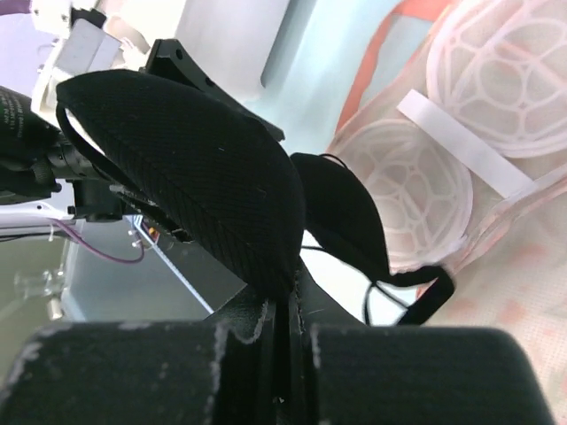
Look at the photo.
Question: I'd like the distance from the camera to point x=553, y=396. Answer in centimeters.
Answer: Depth: 28.2 centimeters.

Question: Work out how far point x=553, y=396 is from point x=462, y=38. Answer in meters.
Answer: I get 0.322 meters.

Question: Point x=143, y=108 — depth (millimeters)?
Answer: 110 millimeters, roughly.

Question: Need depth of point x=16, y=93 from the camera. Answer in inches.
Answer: Point x=16, y=93 sits about 9.4 inches away.

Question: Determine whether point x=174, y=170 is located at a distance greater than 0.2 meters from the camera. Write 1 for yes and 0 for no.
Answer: 0

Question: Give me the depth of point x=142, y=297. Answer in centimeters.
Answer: I'd say 68.6 centimeters.

